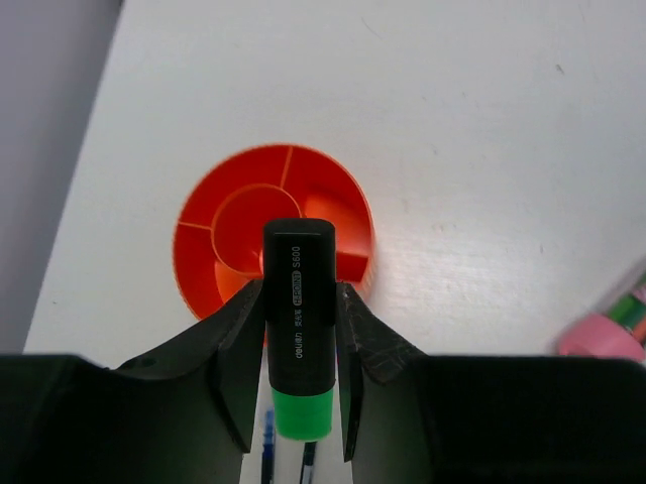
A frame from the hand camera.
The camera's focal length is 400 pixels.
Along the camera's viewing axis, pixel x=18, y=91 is 17 in out.
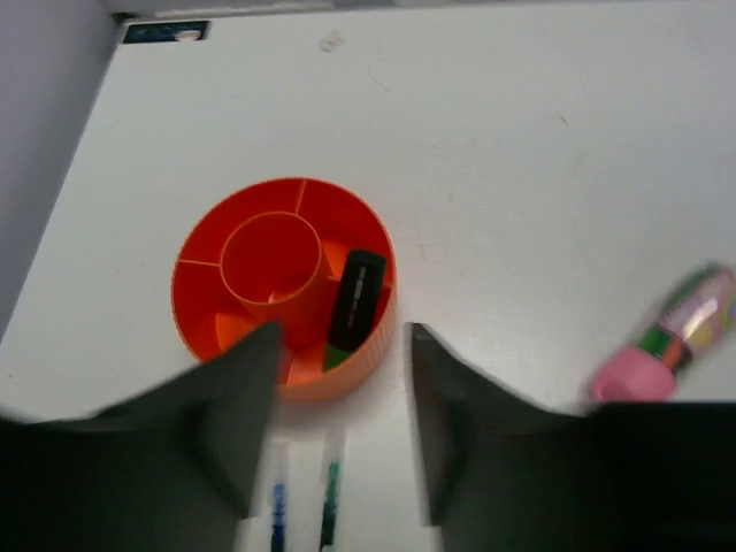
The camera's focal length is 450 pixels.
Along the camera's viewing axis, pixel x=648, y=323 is 14 in out.
